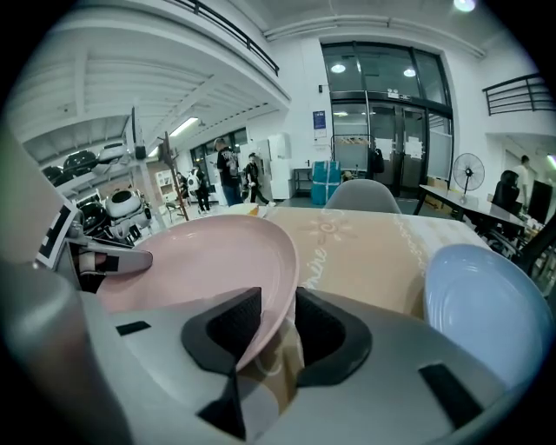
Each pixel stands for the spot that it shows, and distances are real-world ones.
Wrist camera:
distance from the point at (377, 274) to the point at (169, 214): 5.09 metres
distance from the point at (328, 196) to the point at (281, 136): 1.83 metres
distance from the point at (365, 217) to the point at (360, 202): 0.35 metres
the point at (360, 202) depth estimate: 0.56 metres
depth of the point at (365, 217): 0.27 metres
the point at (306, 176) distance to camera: 3.25 metres
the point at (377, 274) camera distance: 0.14 metres
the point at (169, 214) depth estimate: 3.59 metres
